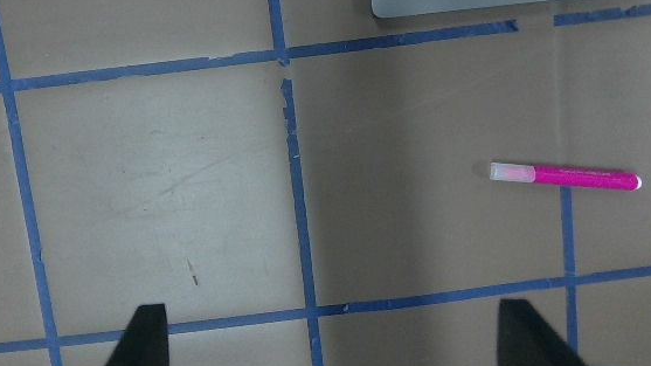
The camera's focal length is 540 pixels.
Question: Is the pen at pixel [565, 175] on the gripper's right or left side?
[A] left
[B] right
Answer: B

